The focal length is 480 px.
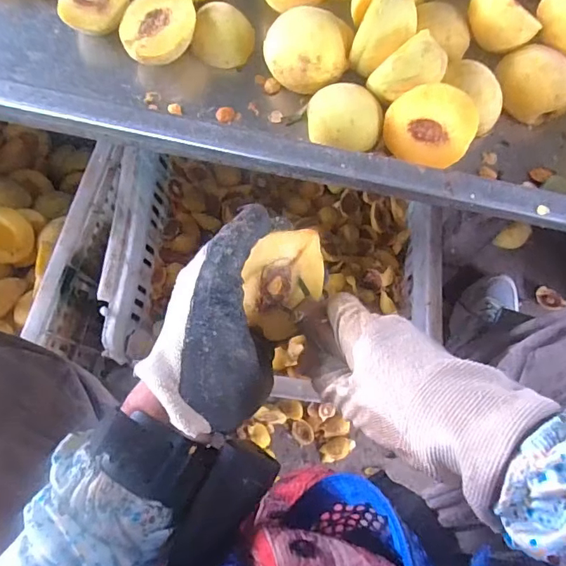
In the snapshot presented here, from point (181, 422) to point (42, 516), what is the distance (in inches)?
3.20

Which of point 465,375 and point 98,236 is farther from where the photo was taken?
point 98,236

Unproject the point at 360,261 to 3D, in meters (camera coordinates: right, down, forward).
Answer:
(0.097, -0.027, 0.600)

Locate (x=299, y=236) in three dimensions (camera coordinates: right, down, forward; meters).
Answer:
(0.011, -0.030, 0.313)

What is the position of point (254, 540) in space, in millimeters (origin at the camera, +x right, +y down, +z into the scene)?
(-15, 138, 257)

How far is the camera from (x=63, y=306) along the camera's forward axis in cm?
56.1

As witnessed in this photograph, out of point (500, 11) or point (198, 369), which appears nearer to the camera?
point (198, 369)

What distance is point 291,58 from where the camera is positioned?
1.312 ft

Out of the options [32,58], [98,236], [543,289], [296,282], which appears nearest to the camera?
[296,282]

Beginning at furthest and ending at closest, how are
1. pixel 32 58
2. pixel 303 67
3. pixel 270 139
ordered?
pixel 32 58 → pixel 303 67 → pixel 270 139

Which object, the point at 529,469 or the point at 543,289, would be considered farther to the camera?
the point at 543,289

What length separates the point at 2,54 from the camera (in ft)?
1.501

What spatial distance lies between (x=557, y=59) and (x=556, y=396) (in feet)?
0.900

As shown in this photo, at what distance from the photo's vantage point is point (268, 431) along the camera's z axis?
72.4cm

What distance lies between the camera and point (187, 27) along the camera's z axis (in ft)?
1.393

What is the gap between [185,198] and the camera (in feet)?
2.066

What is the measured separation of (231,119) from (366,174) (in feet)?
0.479

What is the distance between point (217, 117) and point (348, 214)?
9.76 inches

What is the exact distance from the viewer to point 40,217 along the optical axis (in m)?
0.627

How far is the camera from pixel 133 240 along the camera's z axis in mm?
554

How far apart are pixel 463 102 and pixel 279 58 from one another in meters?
0.156

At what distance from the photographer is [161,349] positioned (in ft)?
0.897

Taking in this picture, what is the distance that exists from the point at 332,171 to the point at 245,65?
0.166 metres
